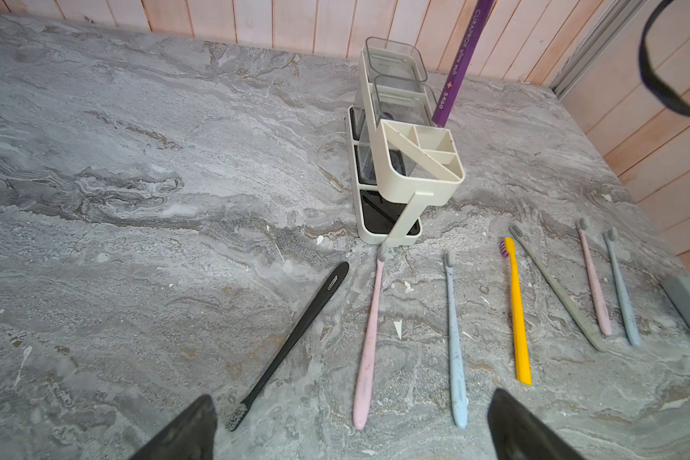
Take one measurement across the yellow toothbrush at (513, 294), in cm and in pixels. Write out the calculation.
Real size ≈ 17.4 cm
Endpoints: (506, 237), (524, 384)
Size in pixels = √((524 - 506)² + (384 - 237)²) = 148 px
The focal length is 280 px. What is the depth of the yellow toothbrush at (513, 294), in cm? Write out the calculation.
Depth = focal length · real size / size in pixels = 280 · 17.4 / 148 = 32.9 cm
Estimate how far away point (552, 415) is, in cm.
29.5
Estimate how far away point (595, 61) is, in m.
0.629
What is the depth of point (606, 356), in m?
0.346
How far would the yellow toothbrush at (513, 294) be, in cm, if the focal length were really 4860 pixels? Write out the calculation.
Depth = focal length · real size / size in pixels = 4860 · 17.4 / 148 = 571.4 cm
